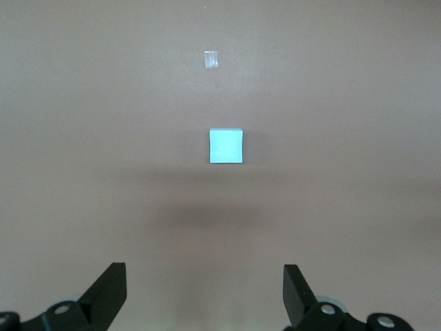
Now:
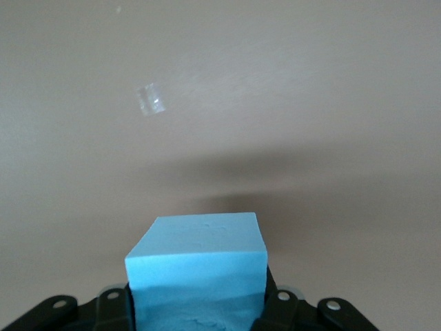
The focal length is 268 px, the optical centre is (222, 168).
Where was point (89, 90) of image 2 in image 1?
[179, 47]
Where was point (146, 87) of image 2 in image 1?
[210, 52]
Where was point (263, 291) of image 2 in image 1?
on the gripper
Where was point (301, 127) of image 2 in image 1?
[282, 90]
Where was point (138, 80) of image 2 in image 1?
[207, 48]
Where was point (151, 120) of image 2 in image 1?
[209, 70]
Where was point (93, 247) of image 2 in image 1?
[159, 134]
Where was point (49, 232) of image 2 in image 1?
[136, 121]
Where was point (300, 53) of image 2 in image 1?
[288, 54]
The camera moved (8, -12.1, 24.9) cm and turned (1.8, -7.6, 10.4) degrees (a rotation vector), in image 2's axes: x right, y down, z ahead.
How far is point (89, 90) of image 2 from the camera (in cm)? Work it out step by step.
Match in image 1: (179, 47)
Lens distortion: small
Without the rotation = (179, 47) rotated by (-1.8, 7.6, -10.4) degrees = (195, 65)
Disparity in x = 195 - 89 = 106 px
Pixels from centre = 195 - 222 = -27 px
Depth = (focal length * move right - pixels from centre * move ahead) / disparity = (268 * 8 - (-27) * 24.9) / 106 = (2144 - (-672.3)) / 106 = 2816.3 / 106 = 26.6 cm
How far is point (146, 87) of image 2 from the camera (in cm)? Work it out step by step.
Match in image 1: (210, 52)
Lens distortion: small
Without the rotation = (210, 52) rotated by (-1.8, 7.6, -10.4) degrees = (226, 63)
Disparity in x = 226 - 146 = 80 px
Pixels from centre = 226 - 222 = 4 px
Depth = (focal length * move right - pixels from centre * move ahead) / disparity = (268 * 8 - 4 * 24.9) / 80 = (2144 - 99.6) / 80 = 2044.4 / 80 = 25.6 cm
